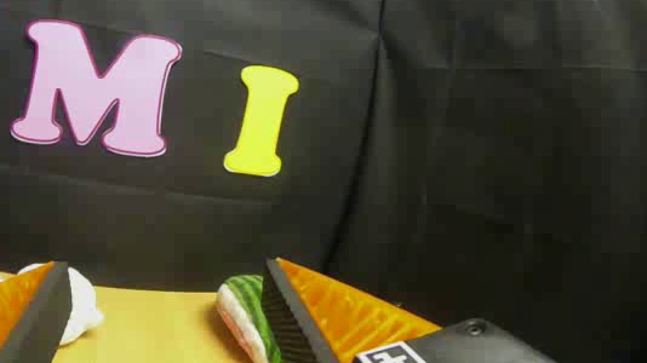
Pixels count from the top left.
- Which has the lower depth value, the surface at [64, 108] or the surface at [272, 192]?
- the surface at [64, 108]
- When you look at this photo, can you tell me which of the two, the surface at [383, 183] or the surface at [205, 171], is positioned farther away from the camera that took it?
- the surface at [383, 183]
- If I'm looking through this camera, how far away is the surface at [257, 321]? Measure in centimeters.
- approximately 59.6 cm
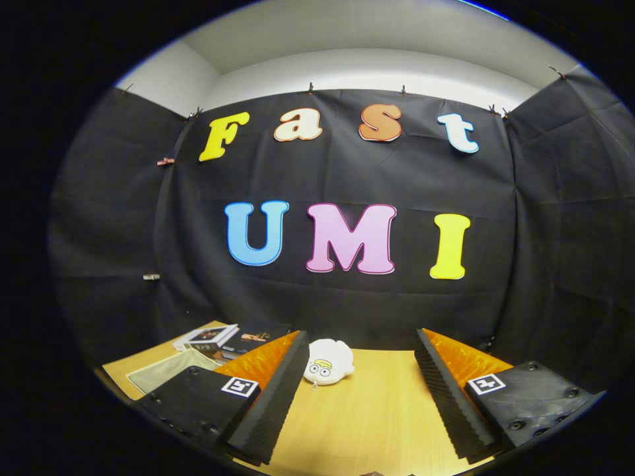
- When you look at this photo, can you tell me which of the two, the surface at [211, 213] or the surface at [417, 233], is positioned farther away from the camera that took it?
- the surface at [211, 213]
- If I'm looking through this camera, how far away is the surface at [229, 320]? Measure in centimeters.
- approximately 100.9 cm
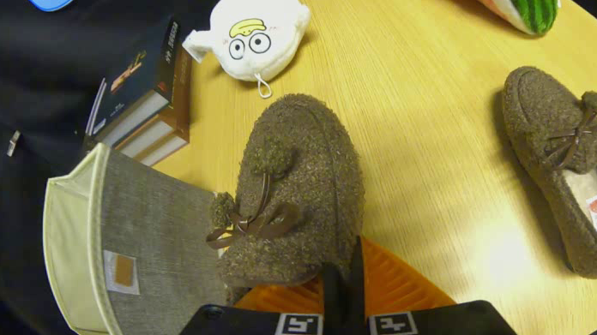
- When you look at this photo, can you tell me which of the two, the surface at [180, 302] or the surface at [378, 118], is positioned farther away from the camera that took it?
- the surface at [378, 118]
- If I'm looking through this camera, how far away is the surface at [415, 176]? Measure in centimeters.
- approximately 26.7 cm
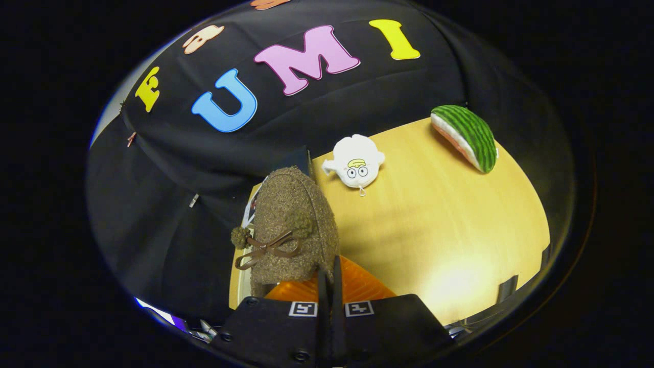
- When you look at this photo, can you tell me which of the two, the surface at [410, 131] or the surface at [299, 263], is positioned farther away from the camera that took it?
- the surface at [410, 131]
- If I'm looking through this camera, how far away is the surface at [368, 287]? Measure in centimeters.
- approximately 8.7 cm
